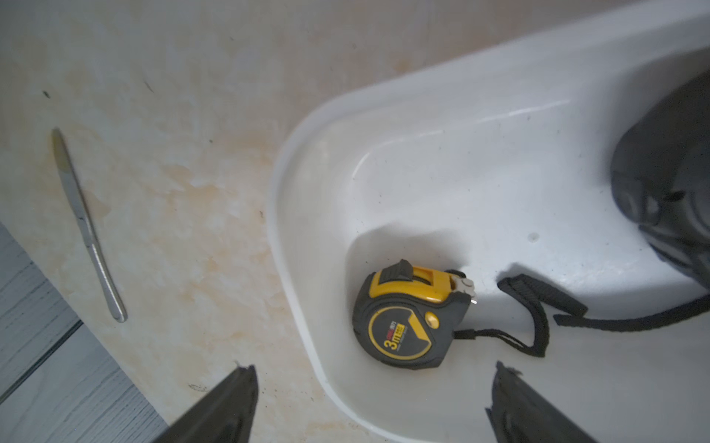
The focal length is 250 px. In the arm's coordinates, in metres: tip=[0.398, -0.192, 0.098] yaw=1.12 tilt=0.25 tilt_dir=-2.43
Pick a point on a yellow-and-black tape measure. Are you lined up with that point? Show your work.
Yellow-and-black tape measure: pixel (412, 302)
Where the gripper would land: (382, 298)
Error right in the image ≈ 0.017 m
Error up in the image ≈ 0.000 m
Image right, in the arm's axes = (cos(yaw), sin(yaw)) = (cos(1.12), sin(1.12)) = (0.436, 0.900)
Image up, in the arm's axes = (-sin(yaw), cos(yaw)) = (-0.900, 0.436)
Move = error right * image right + error up * image up = 0.017 * (0.436, 0.900) + 0.000 * (-0.900, 0.436) = (0.007, 0.015) m
Goal = tip + move = (0.398, -0.192) + (0.007, 0.015) = (0.405, -0.177) m
Length of the move = sqrt(0.007^2 + 0.015^2) = 0.017 m
Lined up (within 0.02 m)? 0.017 < 0.02, so yes
